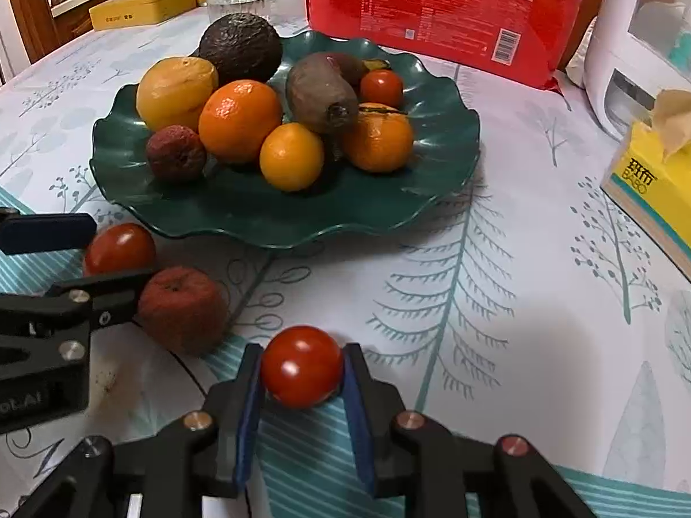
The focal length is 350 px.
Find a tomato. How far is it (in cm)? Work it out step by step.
Location: (301, 363)
Opposite edges: (271, 394), (332, 338)
Apparent size = √((332 - 271)² + (394 - 338)²) = 83 px
True size ≈ 2.7 cm
Distance from the camera = focal length · true size / apparent size = 350 · 2.7 / 83 = 11.4 cm
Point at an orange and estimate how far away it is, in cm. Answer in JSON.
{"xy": [241, 114], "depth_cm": 15.3}
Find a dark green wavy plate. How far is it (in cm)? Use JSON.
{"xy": [231, 202], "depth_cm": 16.7}
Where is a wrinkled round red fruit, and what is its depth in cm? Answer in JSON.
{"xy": [177, 156], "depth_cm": 16.2}
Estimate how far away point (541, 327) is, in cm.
13.3
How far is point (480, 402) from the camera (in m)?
0.116
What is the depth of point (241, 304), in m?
0.143
